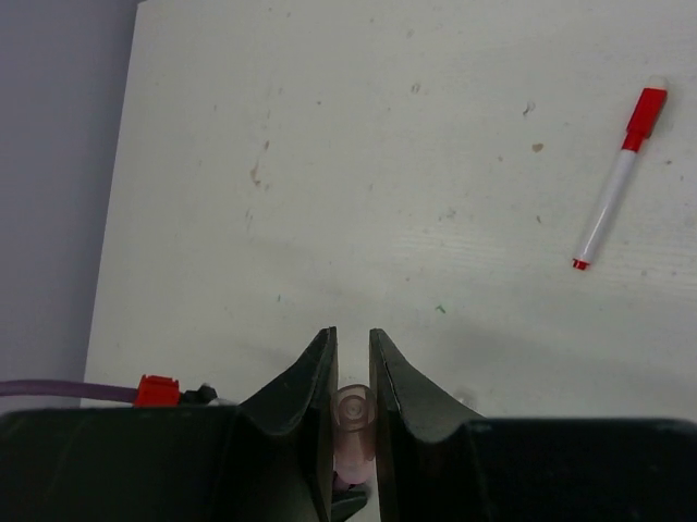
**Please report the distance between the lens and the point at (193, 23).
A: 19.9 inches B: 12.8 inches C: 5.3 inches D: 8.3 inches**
A

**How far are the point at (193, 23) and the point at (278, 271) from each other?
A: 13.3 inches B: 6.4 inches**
A

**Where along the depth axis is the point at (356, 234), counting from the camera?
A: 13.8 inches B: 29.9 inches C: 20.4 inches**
A

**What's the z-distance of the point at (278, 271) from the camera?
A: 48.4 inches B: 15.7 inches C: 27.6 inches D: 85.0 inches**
B

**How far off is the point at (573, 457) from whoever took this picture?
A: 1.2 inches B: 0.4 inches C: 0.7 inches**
A

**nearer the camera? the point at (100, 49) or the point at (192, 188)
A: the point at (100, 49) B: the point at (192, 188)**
B

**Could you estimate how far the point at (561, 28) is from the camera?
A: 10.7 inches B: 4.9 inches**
A

